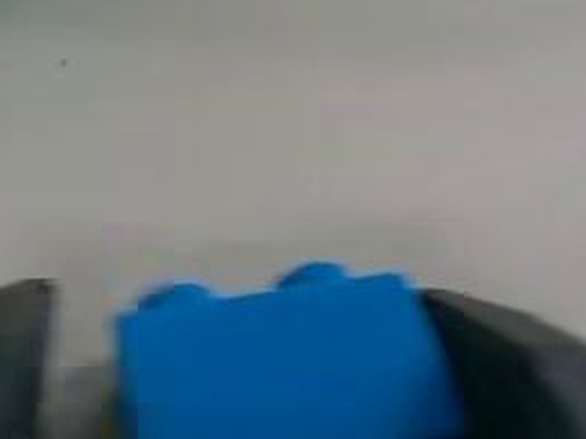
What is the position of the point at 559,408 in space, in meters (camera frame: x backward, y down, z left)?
(-0.075, 0.015, -0.021)

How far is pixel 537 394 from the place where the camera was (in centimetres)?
7.6

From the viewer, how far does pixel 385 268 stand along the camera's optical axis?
0.360ft

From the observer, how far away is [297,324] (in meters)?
0.09

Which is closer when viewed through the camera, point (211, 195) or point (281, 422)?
point (281, 422)

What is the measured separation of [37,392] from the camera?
0.09m

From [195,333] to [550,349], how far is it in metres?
0.03

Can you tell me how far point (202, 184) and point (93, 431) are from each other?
0.127 ft

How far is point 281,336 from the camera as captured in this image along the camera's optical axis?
9.0 cm

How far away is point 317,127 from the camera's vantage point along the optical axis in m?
0.13

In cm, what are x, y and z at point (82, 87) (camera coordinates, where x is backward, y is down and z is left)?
(-12.7, -1.9, 3.0)

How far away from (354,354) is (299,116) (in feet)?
0.16

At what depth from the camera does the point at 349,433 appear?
8.5cm

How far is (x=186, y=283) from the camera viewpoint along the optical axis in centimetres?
10.0

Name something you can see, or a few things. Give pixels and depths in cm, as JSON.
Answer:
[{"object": "blue block", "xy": [286, 392], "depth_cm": 8.7}]
